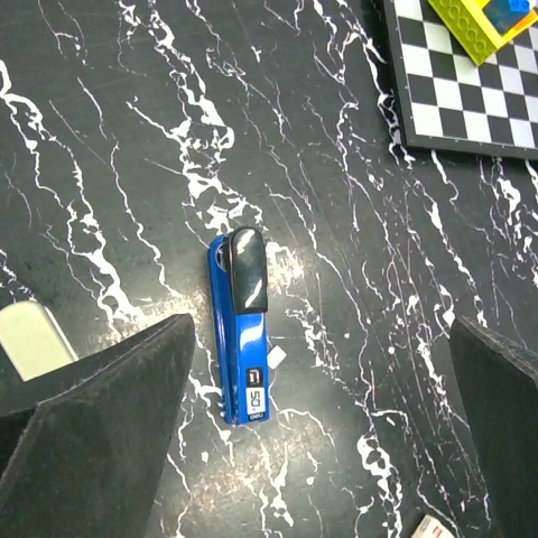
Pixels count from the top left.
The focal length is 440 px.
Measure longest side of the stapler at x=237, y=252. (in millimetres) Answer: 139 mm.
Farther one, the checkered board at x=508, y=107 or the stapler at x=237, y=252? Answer: The checkered board sits farther back.
